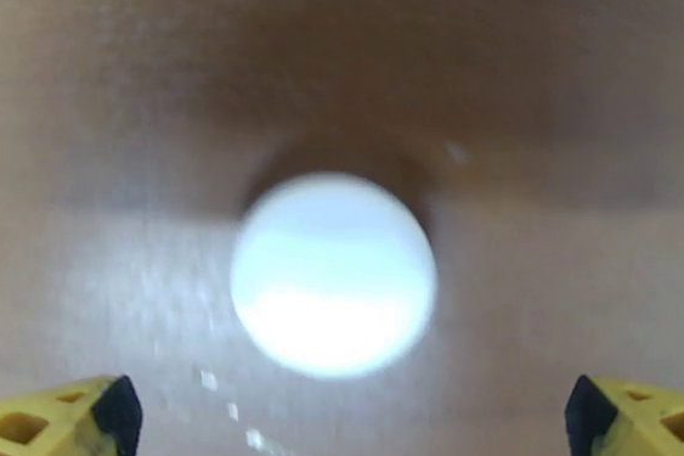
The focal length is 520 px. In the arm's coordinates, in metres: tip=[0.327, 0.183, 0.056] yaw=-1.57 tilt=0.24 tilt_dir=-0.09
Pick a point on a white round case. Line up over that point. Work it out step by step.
White round case: at (332, 288)
Spot straight below the gripper: (370, 335)
Gap right in the picture: about -0.008 m
Gap up in the picture: about 0.014 m
Picture right, in the arm's axes = (cos(yaw), sin(yaw)) = (cos(-1.57), sin(-1.57)) = (0.001, -1.000)
Picture up, in the arm's axes = (-sin(yaw), cos(yaw)) = (1.000, 0.001)
Move = gap right * picture right + gap up * picture up = -0.008 * (0.001, -1.000) + 0.014 * (1.000, 0.001) = (0.014, 0.008) m
Goal = tip + move = (0.327, 0.183) + (0.014, 0.008) = (0.341, 0.191) m
Length of the move = sqrt(0.014^2 + 0.008^2) = 0.016 m
Lined up before the move (within 0.02 m)? 0.016 < 0.02, so yes
